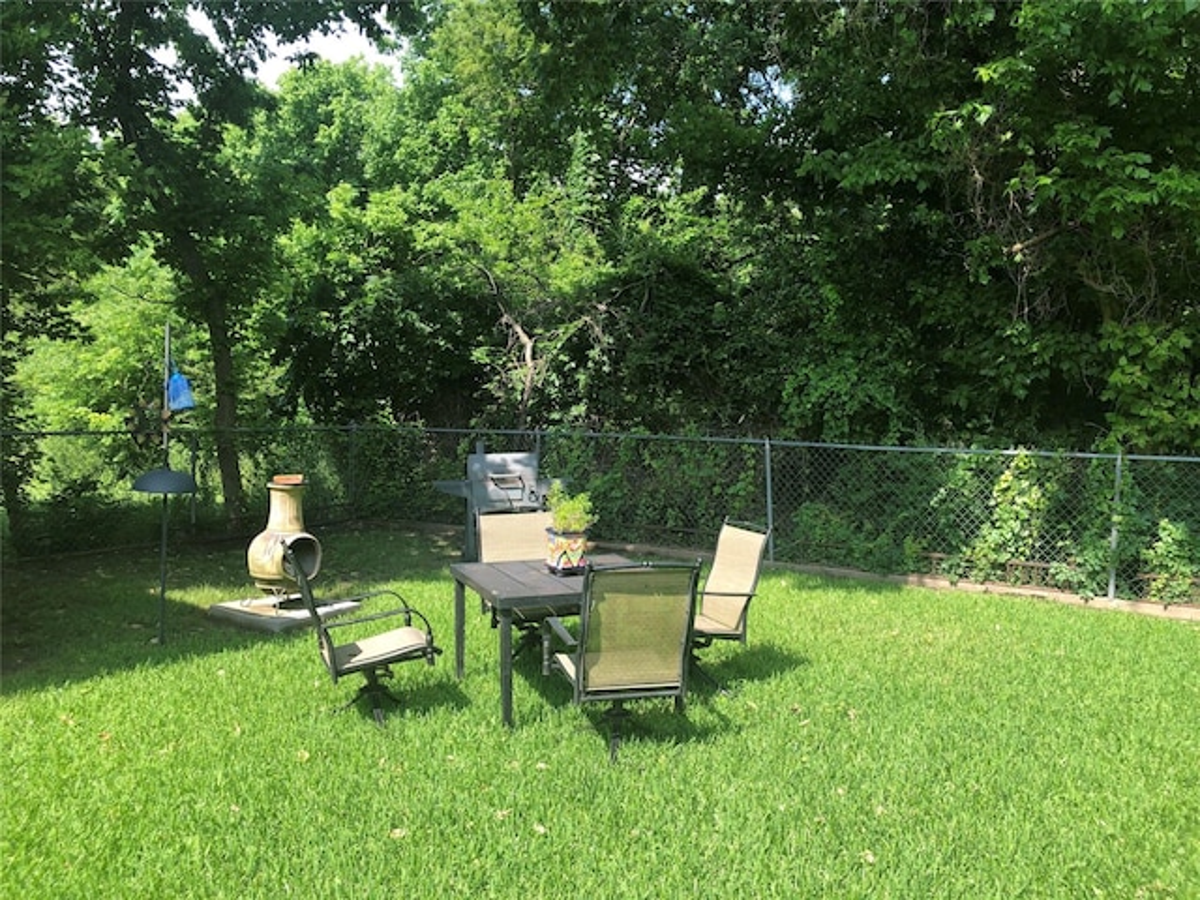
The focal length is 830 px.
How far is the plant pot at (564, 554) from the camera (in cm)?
483.6
